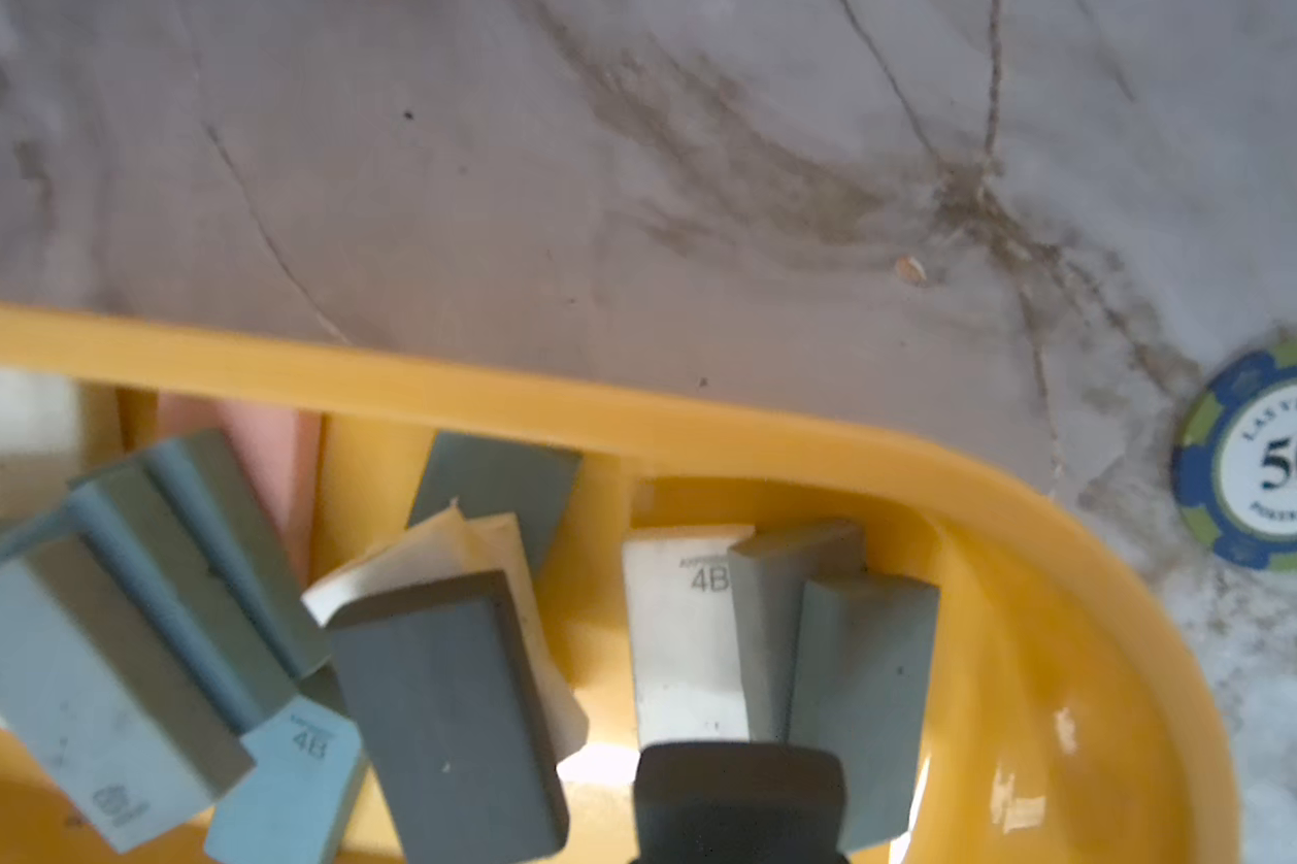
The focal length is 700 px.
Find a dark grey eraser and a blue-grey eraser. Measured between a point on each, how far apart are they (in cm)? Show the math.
Dark grey eraser: at (439, 692), depth: about 10.2 cm
Blue-grey eraser: at (47, 636), depth: about 10.1 cm
Gap across the image: about 5.7 cm
Depth gap = 10.2 - 10.1 = 0.1 cm
Total distance = sqrt(gap across the image^2 + depth gap^2) = sqrt(5.7^2 + 0.1^2) = 5.7 cm
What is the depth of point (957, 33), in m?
0.114
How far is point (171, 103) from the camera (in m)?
0.124
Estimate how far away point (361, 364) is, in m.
0.067
